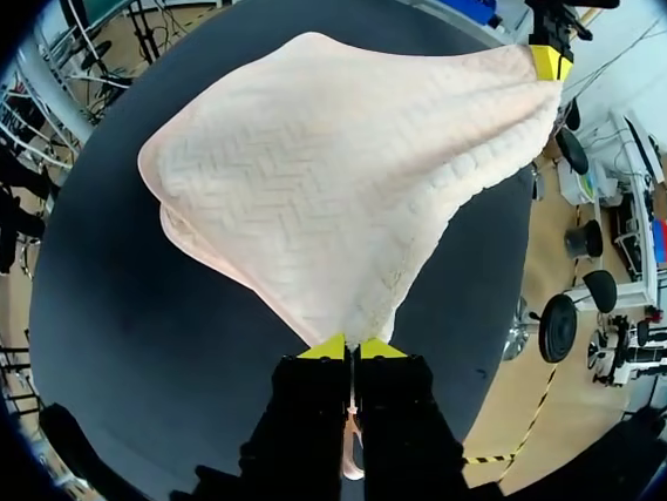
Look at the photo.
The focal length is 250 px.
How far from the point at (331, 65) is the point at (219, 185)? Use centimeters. 17 centimeters
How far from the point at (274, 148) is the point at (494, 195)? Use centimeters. 27 centimeters
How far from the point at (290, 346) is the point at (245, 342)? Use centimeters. 4 centimeters
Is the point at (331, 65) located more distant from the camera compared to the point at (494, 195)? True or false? False
